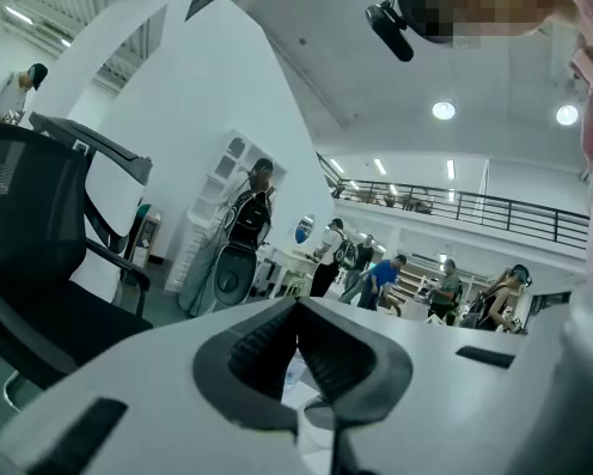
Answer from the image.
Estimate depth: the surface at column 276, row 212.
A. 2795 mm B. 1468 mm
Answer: A
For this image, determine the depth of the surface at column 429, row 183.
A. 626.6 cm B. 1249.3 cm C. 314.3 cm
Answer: A
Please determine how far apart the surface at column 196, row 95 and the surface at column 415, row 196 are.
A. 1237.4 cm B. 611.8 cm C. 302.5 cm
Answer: B
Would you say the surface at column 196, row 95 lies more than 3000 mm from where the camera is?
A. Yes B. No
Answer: B
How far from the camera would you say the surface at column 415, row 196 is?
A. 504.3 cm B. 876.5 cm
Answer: A
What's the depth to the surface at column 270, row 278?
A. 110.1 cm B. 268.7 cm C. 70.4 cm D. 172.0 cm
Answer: B
